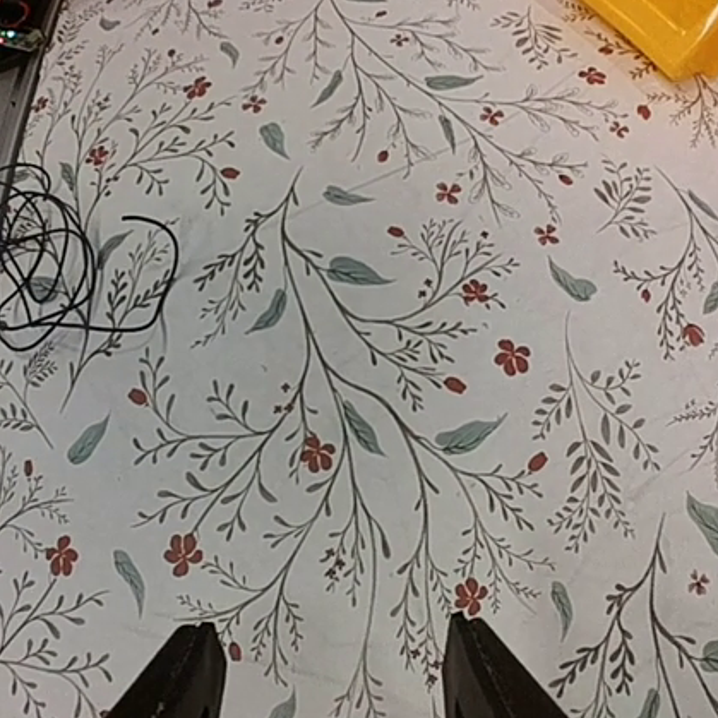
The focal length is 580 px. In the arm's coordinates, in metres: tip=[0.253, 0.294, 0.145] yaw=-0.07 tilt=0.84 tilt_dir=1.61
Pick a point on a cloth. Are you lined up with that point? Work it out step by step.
Cloth: pixel (508, 352)
Where the gripper would land if it went straight down: (371, 606)
Offset right in the image ≈ 0.066 m
Offset up in the image ≈ 0.105 m
Image right, in the arm's axes = (cos(yaw), sin(yaw)) = (cos(-0.07), sin(-0.07)) = (0.998, -0.070)
Image up, in the arm's axes = (-sin(yaw), cos(yaw)) = (0.070, 0.998)
Move = offset right · image right + offset up · image up = 0.066 · (0.998, -0.070) + 0.105 · (0.070, 0.998) = (0.073, 0.100) m
Target = tip + move = (0.253, 0.294) + (0.073, 0.100) = (0.326, 0.394) m
Distance to move = √(0.073² + 0.100²) = 0.124 m
Lined up (within 0.02 m)? 0.124 ≥ 0.02, so no
